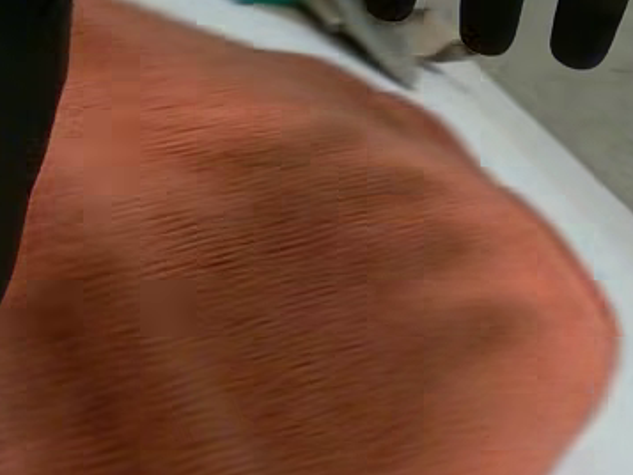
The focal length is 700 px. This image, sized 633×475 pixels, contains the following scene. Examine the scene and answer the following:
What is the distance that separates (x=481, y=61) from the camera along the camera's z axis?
0.860m

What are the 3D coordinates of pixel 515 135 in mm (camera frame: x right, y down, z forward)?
(188, -96, 662)

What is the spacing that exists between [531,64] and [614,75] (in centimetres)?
10.4

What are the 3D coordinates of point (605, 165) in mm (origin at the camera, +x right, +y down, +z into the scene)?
(310, -77, 740)

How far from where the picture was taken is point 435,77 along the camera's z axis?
0.648 metres

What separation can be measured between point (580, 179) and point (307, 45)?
0.334 metres

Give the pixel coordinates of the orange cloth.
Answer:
(279,378)

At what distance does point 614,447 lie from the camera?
285 millimetres

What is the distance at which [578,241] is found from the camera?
0.497 meters

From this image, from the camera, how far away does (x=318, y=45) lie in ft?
1.695

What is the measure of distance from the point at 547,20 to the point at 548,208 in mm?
370

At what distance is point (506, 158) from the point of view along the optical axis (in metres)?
0.569

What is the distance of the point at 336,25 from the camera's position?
520mm

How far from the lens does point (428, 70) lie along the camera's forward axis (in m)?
0.650
